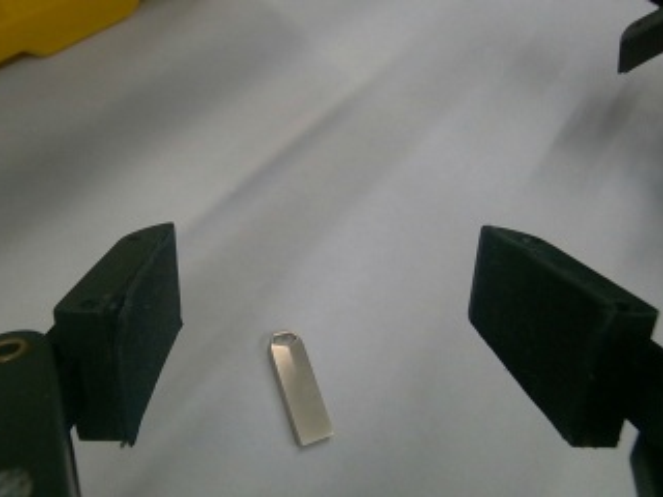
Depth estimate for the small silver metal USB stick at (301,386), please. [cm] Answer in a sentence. The distance from the camera to the small silver metal USB stick at (301,386) is 15.5 centimeters.
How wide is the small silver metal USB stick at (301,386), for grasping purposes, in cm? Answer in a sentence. The small silver metal USB stick at (301,386) is roughly 1.3 centimeters across.
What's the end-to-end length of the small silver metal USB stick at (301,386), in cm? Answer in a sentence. The maximum extent of the small silver metal USB stick at (301,386) is roughly 3.9 centimeters.
